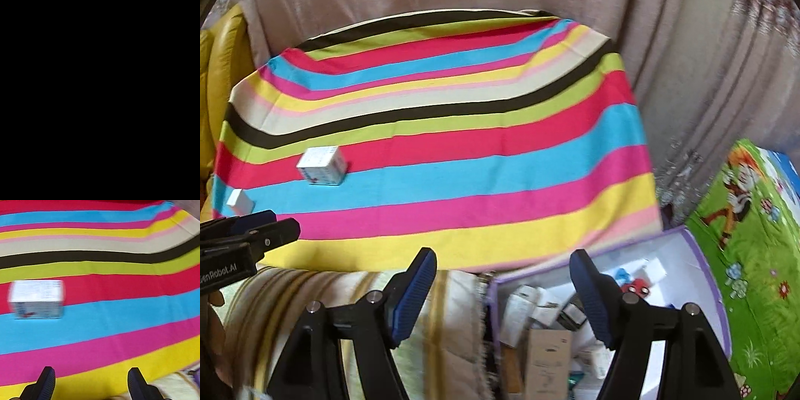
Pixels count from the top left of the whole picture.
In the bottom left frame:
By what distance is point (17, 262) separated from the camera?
0.955 ft

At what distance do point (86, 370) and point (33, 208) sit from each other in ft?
1.65

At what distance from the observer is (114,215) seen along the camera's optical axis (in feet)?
1.74

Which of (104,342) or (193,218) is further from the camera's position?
(193,218)

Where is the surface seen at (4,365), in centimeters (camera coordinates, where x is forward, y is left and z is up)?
(16.6, 11.7, -7.7)

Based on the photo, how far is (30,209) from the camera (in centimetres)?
44.4

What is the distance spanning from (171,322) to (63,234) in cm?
32.4

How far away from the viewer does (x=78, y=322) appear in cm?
23.8

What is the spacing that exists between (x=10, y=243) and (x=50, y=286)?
217 mm

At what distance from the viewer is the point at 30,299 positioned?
0.19 m

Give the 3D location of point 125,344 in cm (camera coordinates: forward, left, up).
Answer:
(23.4, -3.8, -6.4)

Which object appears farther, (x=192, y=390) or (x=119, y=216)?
(x=119, y=216)

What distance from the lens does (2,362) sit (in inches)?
6.62

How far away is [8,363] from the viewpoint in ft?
0.56

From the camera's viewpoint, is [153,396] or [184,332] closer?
[153,396]

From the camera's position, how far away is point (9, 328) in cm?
20.0

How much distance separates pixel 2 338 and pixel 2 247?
0.23m
